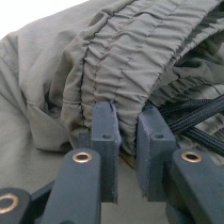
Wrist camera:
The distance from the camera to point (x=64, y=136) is 16.5 cm.
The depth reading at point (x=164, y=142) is 7.9 cm.
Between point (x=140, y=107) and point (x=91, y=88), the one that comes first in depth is point (x=140, y=107).
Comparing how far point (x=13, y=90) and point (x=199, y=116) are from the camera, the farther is point (x=13, y=90).
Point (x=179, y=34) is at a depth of 9.9 cm.
